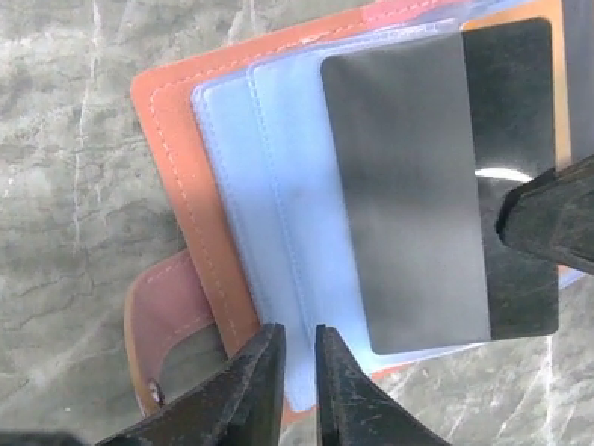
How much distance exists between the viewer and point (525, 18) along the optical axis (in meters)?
0.15

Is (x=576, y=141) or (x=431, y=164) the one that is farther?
(x=576, y=141)

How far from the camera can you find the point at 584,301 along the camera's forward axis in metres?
0.21

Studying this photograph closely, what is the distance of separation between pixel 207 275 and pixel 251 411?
0.06 meters

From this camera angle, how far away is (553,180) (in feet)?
0.48

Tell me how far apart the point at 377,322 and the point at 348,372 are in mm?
60

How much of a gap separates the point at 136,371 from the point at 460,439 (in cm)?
12.5

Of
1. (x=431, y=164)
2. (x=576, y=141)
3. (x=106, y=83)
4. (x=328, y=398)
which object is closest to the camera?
(x=328, y=398)

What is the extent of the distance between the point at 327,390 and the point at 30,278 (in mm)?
76

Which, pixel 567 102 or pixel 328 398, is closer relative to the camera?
pixel 328 398

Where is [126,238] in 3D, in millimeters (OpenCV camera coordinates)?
(-40, 4, 141)

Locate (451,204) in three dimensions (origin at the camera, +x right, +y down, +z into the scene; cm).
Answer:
(4.1, -0.5, 15.5)

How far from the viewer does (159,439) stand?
7.6 cm

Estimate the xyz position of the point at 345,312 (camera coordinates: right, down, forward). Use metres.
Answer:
(0.013, 0.024, 0.161)

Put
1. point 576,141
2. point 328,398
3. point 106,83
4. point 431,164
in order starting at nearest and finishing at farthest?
point 328,398
point 106,83
point 431,164
point 576,141

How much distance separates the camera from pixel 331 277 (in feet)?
0.51

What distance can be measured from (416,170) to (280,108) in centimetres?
3.8

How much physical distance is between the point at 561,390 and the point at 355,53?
0.529 feet

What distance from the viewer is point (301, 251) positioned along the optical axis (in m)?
0.15

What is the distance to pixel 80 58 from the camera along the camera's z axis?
0.418ft

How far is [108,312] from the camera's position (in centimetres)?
14.4

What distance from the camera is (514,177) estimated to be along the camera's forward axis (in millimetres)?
157

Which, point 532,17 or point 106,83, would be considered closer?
point 106,83
